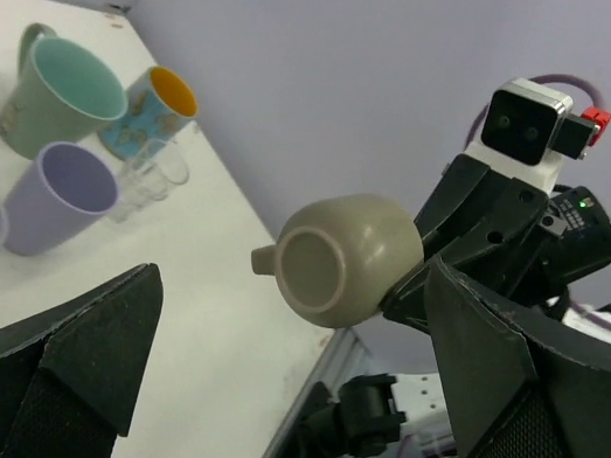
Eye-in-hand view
In image coordinates, must the beige cup at pixel <341, 251> move up or down to reach the blue mug at pixel <161, 99>?
up
If the robot picked up the beige cup at pixel <341, 251>, which horizontal direction would it need to carry it to reach the blue mug at pixel <161, 99>?
left
to bring the beige cup at pixel <341, 251> to the blue mug at pixel <161, 99>, closer to camera or farther from camera?
farther
The mint-green mug at pixel <66, 75> doesn't move. Which way, right or left, does the blue mug at pixel <161, 99> need to travel in the image to reach it?
left
Say whether the mint-green mug at pixel <66, 75> appears up or down from the lavender cup at pixel <78, 184> in the image.
up
